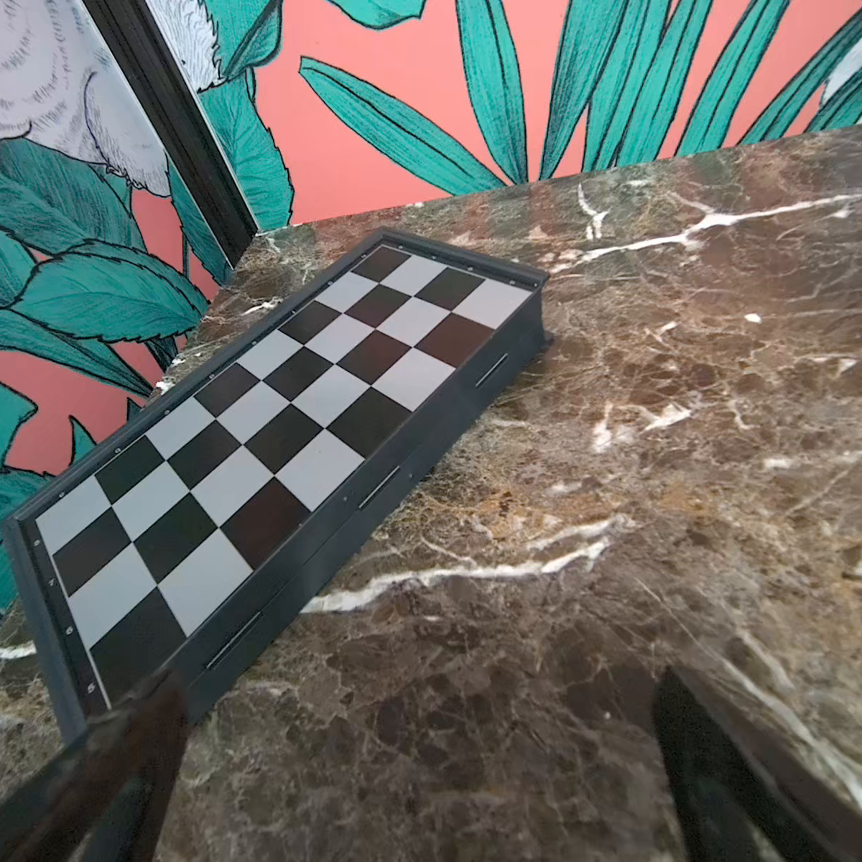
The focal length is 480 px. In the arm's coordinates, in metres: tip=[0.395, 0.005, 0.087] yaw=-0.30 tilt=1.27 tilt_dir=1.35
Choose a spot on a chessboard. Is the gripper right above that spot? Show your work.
Chessboard: pixel (192, 507)
Spot straight below the gripper: (479, 777)
Error right in the image ~ -0.105 m
Error up in the image ~ 0.086 m
Image right, in the arm's axes = (cos(yaw), sin(yaw)) = (cos(-0.30), sin(-0.30)) = (0.955, -0.296)
Image up, in the arm's axes = (-sin(yaw), cos(yaw)) = (0.296, 0.955)
Move = error right * image right + error up * image up = -0.105 * (0.955, -0.296) + 0.086 * (0.296, 0.955) = (-0.075, 0.113) m
Goal = tip + move = (0.395, 0.005) + (-0.075, 0.113) = (0.320, 0.118) m
Distance to move = sqrt((-0.075)**2 + 0.113**2) = 0.136 m
Lined up (within 0.02 m)? 0.136 >= 0.02, so no
